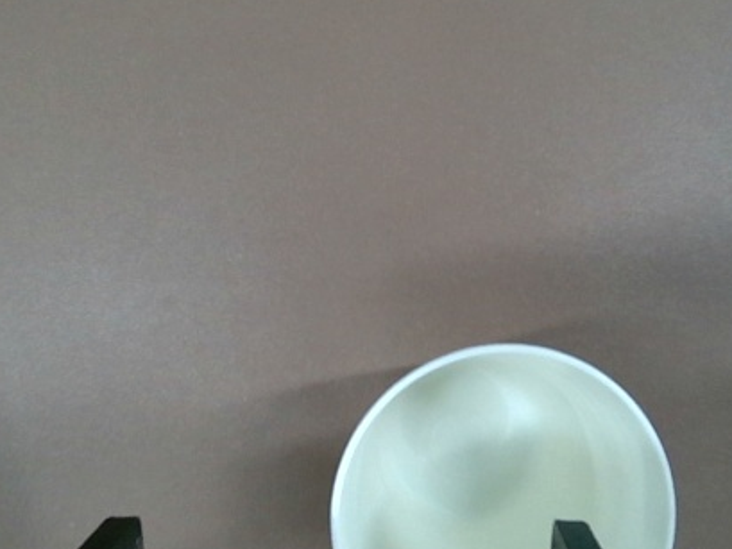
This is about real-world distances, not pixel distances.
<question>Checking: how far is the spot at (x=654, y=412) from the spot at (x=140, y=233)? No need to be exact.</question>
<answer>Around 0.19 metres</answer>
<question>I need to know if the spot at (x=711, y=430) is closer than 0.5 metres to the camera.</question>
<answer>Yes</answer>
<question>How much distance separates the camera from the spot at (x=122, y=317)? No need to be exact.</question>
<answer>Around 0.24 metres</answer>
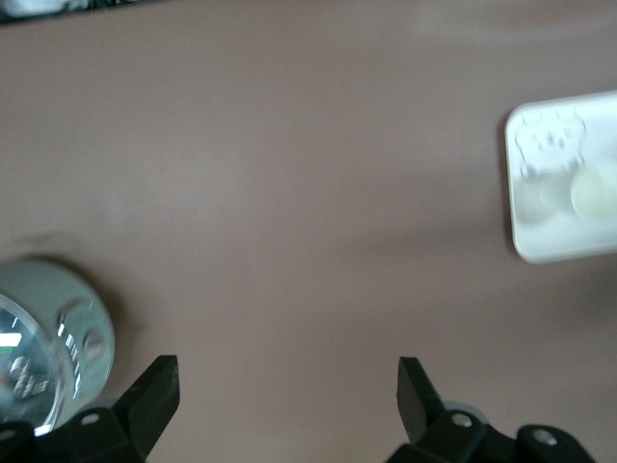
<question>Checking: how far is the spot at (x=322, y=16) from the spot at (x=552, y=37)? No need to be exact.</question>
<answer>Around 0.33 metres</answer>
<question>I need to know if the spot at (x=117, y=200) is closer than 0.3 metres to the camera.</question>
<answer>No</answer>
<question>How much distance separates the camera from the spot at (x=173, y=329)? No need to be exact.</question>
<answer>Around 0.57 metres</answer>
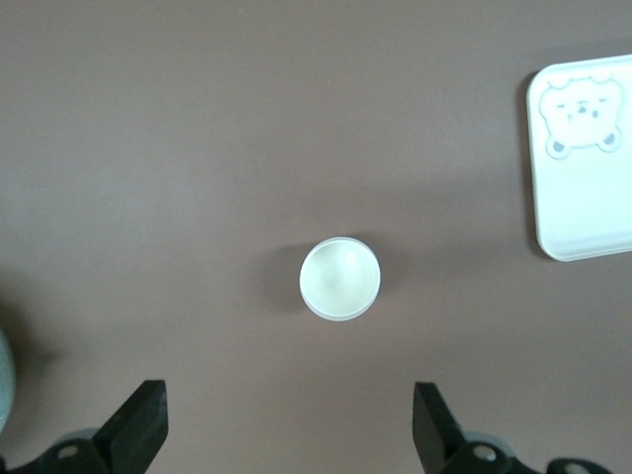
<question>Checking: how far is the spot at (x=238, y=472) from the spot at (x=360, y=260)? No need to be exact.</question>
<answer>Around 0.30 metres</answer>
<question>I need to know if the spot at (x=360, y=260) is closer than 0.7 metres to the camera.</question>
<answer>Yes</answer>
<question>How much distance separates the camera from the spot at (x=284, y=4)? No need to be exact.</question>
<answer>Around 0.45 metres</answer>
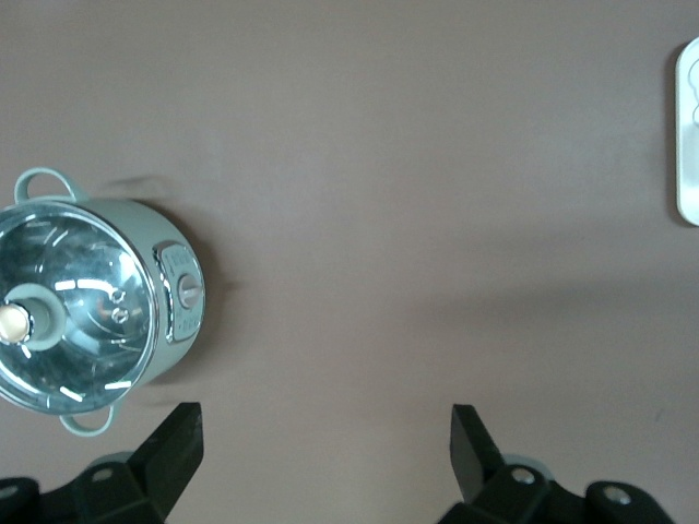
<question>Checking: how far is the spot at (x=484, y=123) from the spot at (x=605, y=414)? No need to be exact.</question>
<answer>Around 0.41 metres</answer>
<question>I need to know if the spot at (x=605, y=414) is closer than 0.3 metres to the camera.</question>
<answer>No</answer>
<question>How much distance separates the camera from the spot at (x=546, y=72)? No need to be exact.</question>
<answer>Around 0.51 metres</answer>
